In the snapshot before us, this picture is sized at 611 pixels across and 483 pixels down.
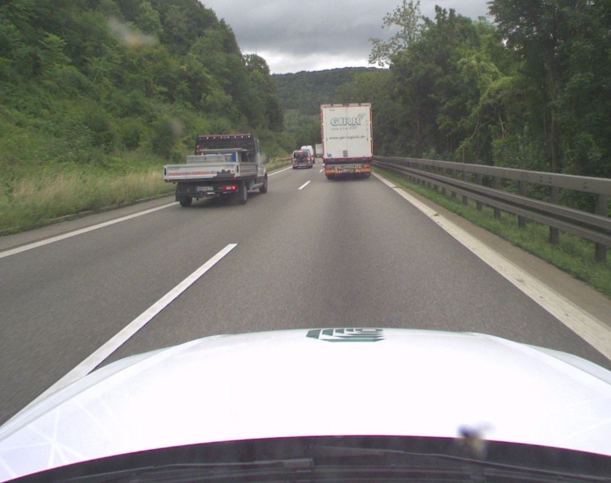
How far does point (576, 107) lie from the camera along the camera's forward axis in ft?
48.4

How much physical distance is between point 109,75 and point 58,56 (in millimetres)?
19126

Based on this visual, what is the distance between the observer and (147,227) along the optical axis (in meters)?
10.8

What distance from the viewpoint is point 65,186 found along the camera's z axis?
13.7m

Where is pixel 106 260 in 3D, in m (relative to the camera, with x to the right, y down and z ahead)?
(-2.92, 0.22, 7.39)

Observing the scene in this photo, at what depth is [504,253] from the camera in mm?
6891

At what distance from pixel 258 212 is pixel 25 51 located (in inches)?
2487

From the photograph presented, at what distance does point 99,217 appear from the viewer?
42.0 ft

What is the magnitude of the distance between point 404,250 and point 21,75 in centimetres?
6366

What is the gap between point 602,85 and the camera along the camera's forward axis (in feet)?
49.1

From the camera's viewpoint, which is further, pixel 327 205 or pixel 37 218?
pixel 327 205

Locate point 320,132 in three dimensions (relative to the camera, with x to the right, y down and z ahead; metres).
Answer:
(0.81, -5.18, 22.14)

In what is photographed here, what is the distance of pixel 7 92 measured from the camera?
52.2m

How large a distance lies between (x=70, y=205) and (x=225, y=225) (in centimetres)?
485

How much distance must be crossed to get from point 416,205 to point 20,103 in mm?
54685

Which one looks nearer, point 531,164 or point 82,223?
point 82,223

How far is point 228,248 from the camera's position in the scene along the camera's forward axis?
7.94 meters

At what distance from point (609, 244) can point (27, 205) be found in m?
11.1

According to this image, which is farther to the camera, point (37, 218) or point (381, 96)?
point (381, 96)

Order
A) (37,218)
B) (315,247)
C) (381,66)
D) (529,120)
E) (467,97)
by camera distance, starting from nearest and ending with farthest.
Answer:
1. (315,247)
2. (37,218)
3. (529,120)
4. (467,97)
5. (381,66)

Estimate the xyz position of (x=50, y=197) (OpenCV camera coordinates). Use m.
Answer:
(-6.20, -1.12, 11.99)

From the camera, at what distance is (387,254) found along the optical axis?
7.09 metres

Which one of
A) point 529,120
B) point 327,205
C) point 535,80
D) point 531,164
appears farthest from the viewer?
point 529,120
